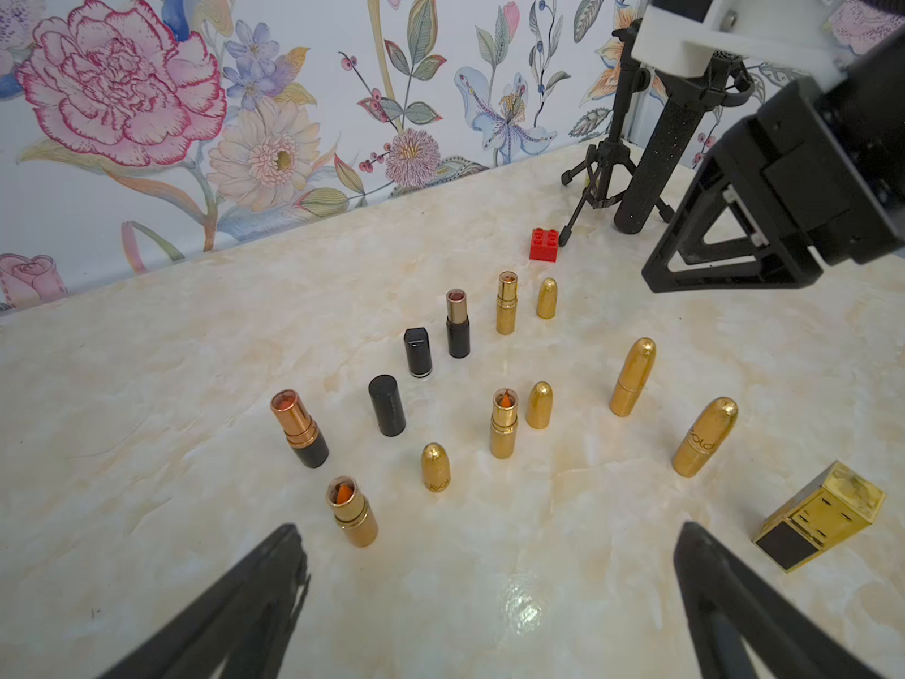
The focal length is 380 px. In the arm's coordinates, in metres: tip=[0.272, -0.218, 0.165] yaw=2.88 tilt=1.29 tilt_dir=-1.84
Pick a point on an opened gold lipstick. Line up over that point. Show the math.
Opened gold lipstick: pixel (353, 512)
Spot straight below the gripper: (484, 662)
Offset right in the image ≈ -0.075 m
Offset up in the image ≈ 0.055 m
Image right, in the arm's axes = (cos(yaw), sin(yaw)) = (cos(2.88), sin(2.88)) = (-0.966, 0.259)
Image up, in the arm's axes = (-sin(yaw), cos(yaw)) = (-0.259, -0.966)
Move = offset right · image right + offset up · image up = -0.075 · (-0.966, 0.259) + 0.055 · (-0.259, -0.966) = (0.058, -0.073) m
New position = tip + move = (0.272, -0.218) + (0.058, -0.073) = (0.330, -0.291) m
Length of the move = √(0.058² + (-0.073)²) = 0.093 m
Already lined up (within 0.02 m)? 0.093 ≥ 0.02, so no
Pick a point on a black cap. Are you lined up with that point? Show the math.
Black cap: pixel (387, 405)
Spot straight below the gripper: (484, 662)
Offset right in the image ≈ -0.072 m
Offset up in the image ≈ 0.129 m
Image right, in the arm's axes = (cos(yaw), sin(yaw)) = (cos(2.88), sin(2.88)) = (-0.966, 0.259)
Image up, in the arm's axes = (-sin(yaw), cos(yaw)) = (-0.259, -0.966)
Move = offset right · image right + offset up · image up = -0.072 · (-0.966, 0.259) + 0.129 · (-0.259, -0.966) = (0.036, -0.143) m
New position = tip + move = (0.272, -0.218) + (0.036, -0.143) = (0.308, -0.361) m
Length of the move = √(0.036² + (-0.143)²) = 0.147 m
Lined up (within 0.02 m)? 0.147 ≥ 0.02, so no
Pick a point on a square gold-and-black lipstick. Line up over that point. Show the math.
Square gold-and-black lipstick: pixel (816, 516)
Spot straight below the gripper: (484, 662)
Offset right in the image ≈ 0.180 m
Offset up in the image ≈ 0.052 m
Image right, in the arm's axes = (cos(yaw), sin(yaw)) = (cos(2.88), sin(2.88)) = (-0.966, 0.259)
Image up, in the arm's axes = (-sin(yaw), cos(yaw)) = (-0.259, -0.966)
Move = offset right · image right + offset up · image up = 0.180 · (-0.966, 0.259) + 0.052 · (-0.259, -0.966) = (-0.187, -0.004) m
New position = tip + move = (0.272, -0.218) + (-0.187, -0.004) = (0.085, -0.222) m
Length of the move = √((-0.187)² + (-0.004)²) = 0.187 m
Already lined up (within 0.02 m)? 0.187 ≥ 0.02, so no
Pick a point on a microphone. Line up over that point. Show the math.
Microphone: pixel (655, 159)
Spot straight below the gripper: (484, 662)
Offset right in the image ≈ 0.184 m
Offset up in the image ≈ 0.401 m
Image right, in the arm's axes = (cos(yaw), sin(yaw)) = (cos(2.88), sin(2.88)) = (-0.966, 0.259)
Image up, in the arm's axes = (-sin(yaw), cos(yaw)) = (-0.259, -0.966)
Move = offset right · image right + offset up · image up = 0.184 · (-0.966, 0.259) + 0.401 · (-0.259, -0.966) = (-0.282, -0.340) m
New position = tip + move = (0.272, -0.218) + (-0.282, -0.340) = (-0.010, -0.558) m
Length of the move = √((-0.282)² + (-0.340)²) = 0.442 m
Already lined up (within 0.02 m)? 0.442 ≥ 0.02, so no
